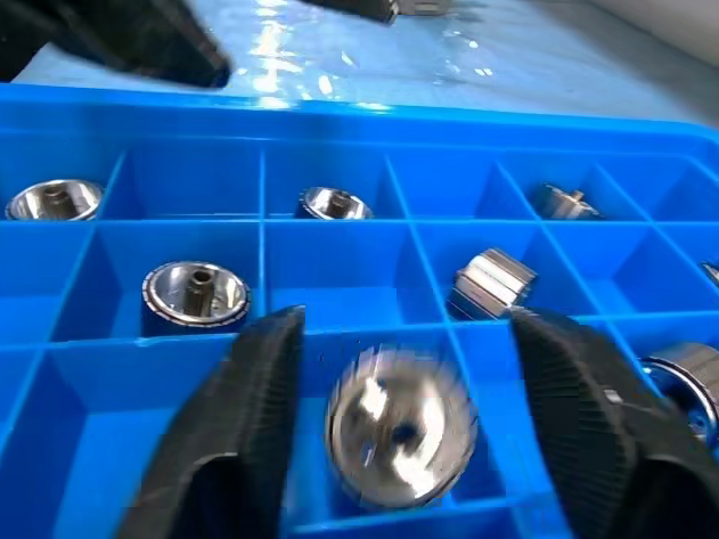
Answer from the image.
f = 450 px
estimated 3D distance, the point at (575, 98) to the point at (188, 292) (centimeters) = 39.6
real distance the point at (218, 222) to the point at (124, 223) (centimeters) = 2.9
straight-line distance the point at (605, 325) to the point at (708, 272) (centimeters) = 8.0
